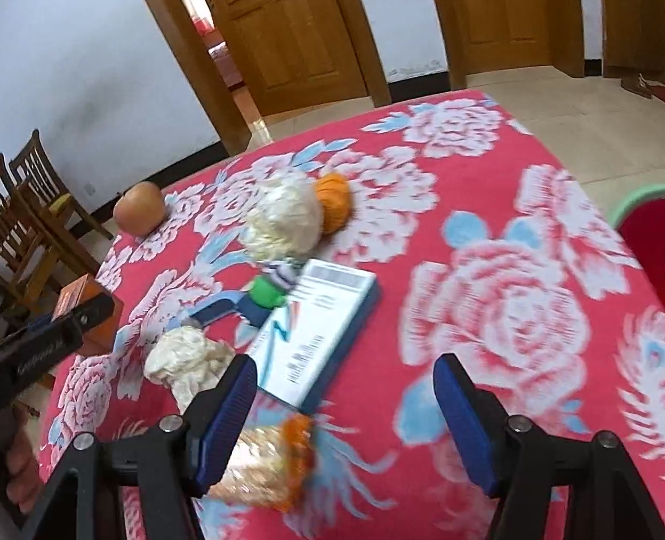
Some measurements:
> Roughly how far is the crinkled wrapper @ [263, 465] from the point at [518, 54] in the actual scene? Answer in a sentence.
My estimate is 236 cm.
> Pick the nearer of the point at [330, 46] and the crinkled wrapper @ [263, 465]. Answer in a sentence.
I'd say the crinkled wrapper @ [263, 465].
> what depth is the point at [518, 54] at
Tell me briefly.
Depth: 151 cm.
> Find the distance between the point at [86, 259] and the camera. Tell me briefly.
136 cm or so.
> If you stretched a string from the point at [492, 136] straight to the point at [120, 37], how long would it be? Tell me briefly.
Around 191 cm.
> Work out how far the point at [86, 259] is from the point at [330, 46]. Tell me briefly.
Roughly 177 cm in a straight line.
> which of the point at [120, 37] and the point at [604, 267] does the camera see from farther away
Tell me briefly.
The point at [120, 37], I'd say.
